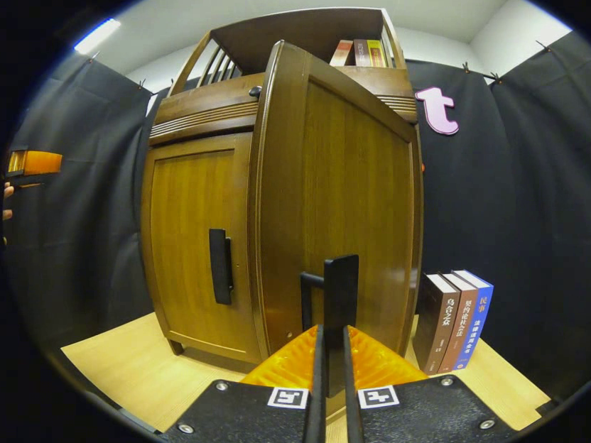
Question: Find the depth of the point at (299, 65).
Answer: That's 16.0 centimetres.

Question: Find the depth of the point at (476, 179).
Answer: That's 71.9 centimetres.

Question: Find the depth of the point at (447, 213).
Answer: That's 76.6 centimetres.

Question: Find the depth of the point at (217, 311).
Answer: That's 41.9 centimetres.

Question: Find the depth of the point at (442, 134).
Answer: That's 76.4 centimetres.

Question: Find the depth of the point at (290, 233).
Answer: That's 17.0 centimetres.

